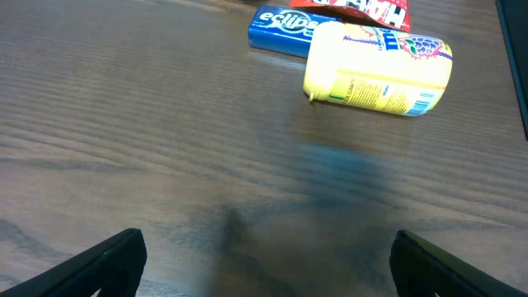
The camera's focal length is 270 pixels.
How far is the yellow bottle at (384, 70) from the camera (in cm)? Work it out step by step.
True size: about 9.2 cm
Opposite edges: (307, 58), (447, 80)
Apparent size = sqrt((447 - 307)^2 + (80 - 58)^2) = 142 px
Depth = focal length * true size / apparent size = 270 * 9.2 / 142 = 17.5 cm
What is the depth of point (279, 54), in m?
0.245
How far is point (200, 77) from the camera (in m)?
0.232
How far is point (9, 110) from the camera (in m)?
0.216
